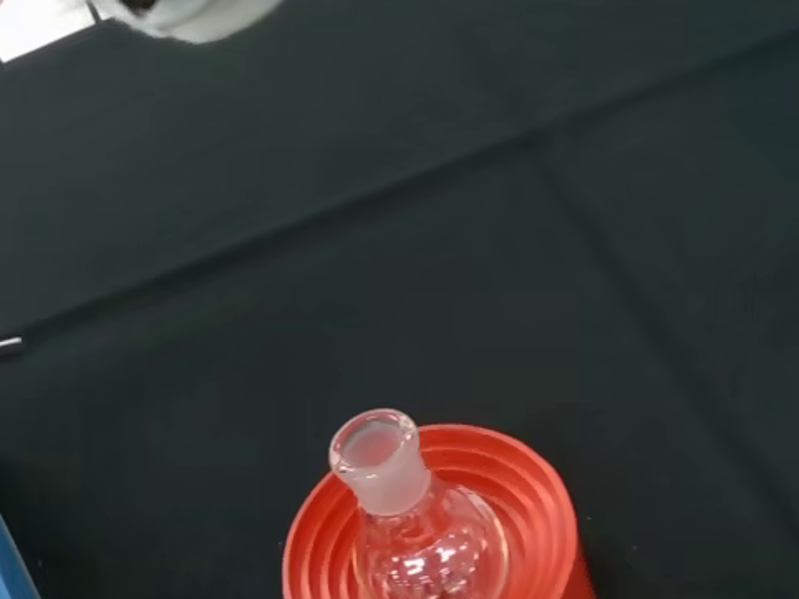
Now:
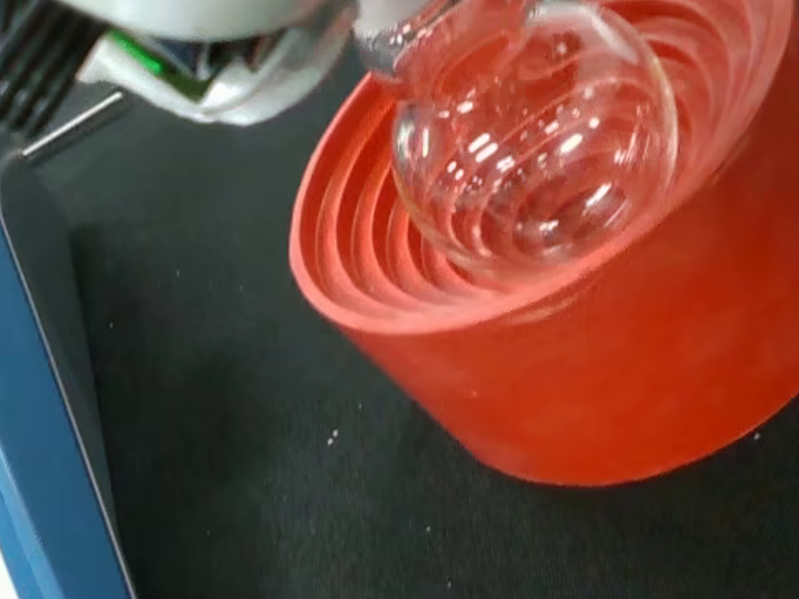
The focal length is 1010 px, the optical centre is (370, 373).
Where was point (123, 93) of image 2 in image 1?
[22, 336]
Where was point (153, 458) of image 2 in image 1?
out of view
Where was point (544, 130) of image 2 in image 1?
[447, 568]
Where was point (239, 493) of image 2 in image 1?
out of view
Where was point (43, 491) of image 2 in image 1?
out of view
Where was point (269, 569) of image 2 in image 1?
out of view
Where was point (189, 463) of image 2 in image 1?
out of view
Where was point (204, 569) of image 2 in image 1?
out of view
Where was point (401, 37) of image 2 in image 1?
[387, 519]
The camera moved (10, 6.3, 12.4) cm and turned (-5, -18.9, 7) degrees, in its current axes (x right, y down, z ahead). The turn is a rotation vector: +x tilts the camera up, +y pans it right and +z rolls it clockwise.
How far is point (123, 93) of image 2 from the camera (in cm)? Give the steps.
Match in image 1: (22, 336)
Lens distortion: small
Corrected for the turn = (22, 336) rotated by (5, 18.9, -7) degrees = (359, 272)
Parallax in x = 359 − 123 = 236 px
Pixels from centre = 359 − 370 = -11 px
Depth = (focal length × move right − pixels from centre × move ahead) ÷ parallax = (1010 × 10 − (-11) × 12.4) ÷ 236 = (10100 − (-136.4)) ÷ 236 = 10236.4 ÷ 236 = 43.4 cm
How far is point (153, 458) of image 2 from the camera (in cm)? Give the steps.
Match in image 1: out of view, so can't triangulate
Depth by eye ≈ 26.4 cm
